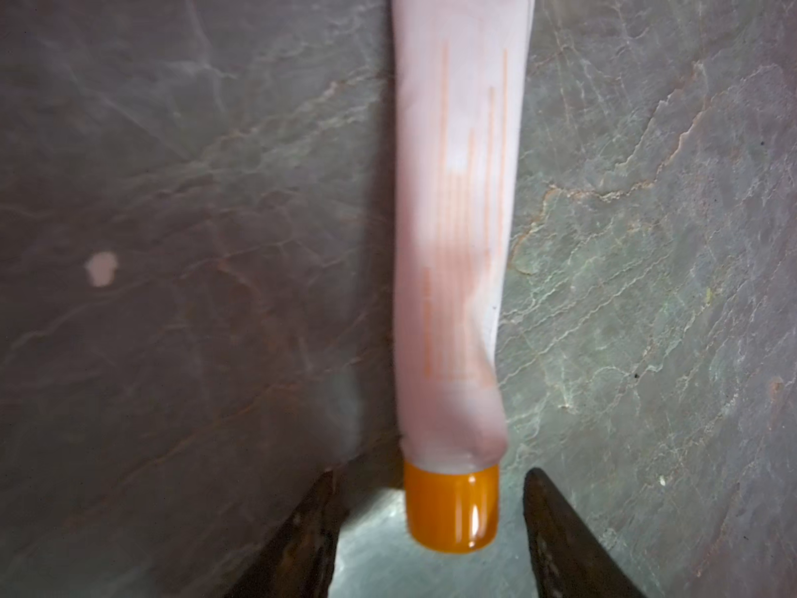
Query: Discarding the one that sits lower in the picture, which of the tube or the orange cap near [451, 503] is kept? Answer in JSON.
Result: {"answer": "the tube"}
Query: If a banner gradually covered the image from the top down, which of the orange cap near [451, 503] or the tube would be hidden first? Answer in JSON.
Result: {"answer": "the tube"}
